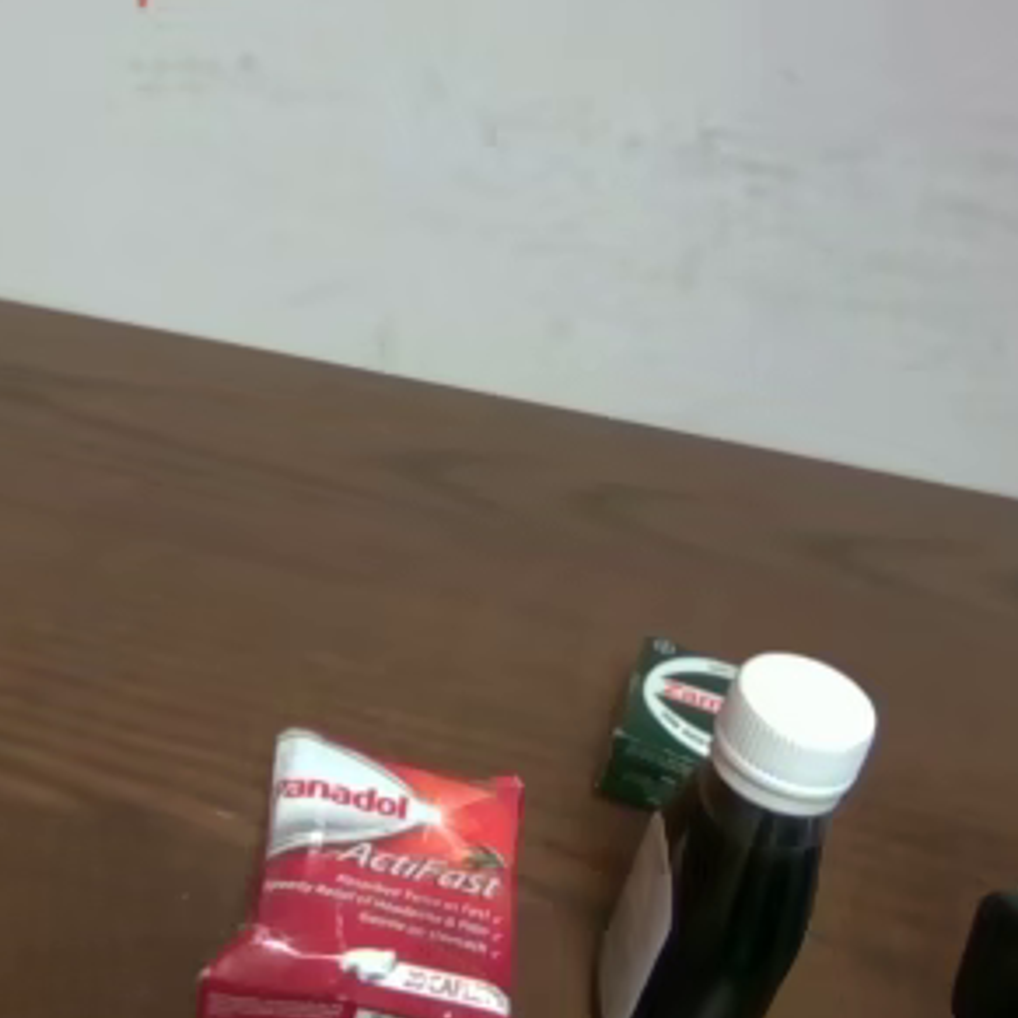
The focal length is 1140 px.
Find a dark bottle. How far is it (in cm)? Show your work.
Location: (715, 900)
Endpoints: (640, 844), (809, 912)
Size in the image = sqrt((809 - 640)^2 + (912 - 844)^2) = 182 px
True size ≈ 4.0 cm
Depth = focal length * true size / size in the image = 1140 * 4.0 / 182 = 25.1 cm
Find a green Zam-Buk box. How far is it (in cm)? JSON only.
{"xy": [676, 690], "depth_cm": 37.3}
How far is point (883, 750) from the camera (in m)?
0.410
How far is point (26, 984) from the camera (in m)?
0.276
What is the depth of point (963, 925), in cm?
34.2
